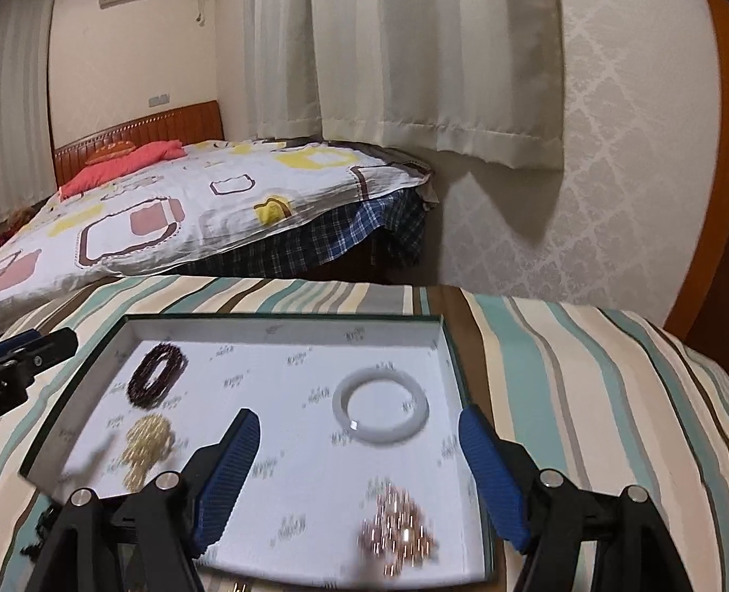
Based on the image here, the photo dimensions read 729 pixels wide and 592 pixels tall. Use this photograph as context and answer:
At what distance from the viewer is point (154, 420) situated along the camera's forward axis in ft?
0.657

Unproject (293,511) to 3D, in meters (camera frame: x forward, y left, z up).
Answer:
(0.164, 0.043, -0.129)

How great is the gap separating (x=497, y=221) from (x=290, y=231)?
51.2 cm

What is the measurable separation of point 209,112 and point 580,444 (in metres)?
2.860

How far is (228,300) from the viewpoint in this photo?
1.197 feet

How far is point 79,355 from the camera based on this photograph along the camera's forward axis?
0.909 ft

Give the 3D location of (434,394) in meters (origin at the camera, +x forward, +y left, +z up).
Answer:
(0.245, -0.055, -0.076)

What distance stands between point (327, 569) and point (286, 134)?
1354mm

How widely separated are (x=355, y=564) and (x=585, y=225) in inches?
28.90

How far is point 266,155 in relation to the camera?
1019 mm

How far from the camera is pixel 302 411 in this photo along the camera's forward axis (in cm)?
23.3

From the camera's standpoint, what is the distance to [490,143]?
62.0 centimetres

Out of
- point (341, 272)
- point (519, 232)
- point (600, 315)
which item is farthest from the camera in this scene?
point (341, 272)

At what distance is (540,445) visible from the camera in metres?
0.199

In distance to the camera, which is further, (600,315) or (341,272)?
(341,272)

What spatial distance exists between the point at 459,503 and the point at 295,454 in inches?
4.45

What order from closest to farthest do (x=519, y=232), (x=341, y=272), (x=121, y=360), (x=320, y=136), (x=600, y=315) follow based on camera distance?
(x=121, y=360), (x=600, y=315), (x=519, y=232), (x=341, y=272), (x=320, y=136)

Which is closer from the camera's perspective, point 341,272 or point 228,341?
point 228,341

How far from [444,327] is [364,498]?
0.501ft

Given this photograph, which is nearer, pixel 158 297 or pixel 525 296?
pixel 158 297

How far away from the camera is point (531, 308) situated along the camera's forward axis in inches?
15.27

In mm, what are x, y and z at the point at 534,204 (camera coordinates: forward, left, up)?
(676, -395, 223)

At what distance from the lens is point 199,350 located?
0.287 meters
